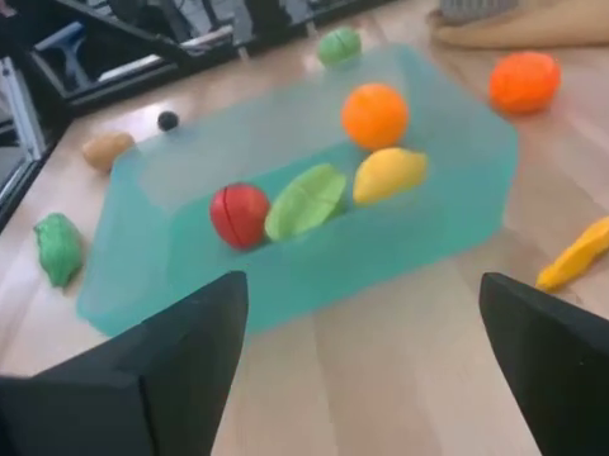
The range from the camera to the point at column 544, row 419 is 3.2 in.
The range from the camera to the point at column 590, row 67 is 13.3 in.
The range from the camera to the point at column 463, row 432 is 7.0 in.
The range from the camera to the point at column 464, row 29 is 16.4 in.
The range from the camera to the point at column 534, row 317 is 3.3 in.
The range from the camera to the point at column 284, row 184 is 14.5 in.
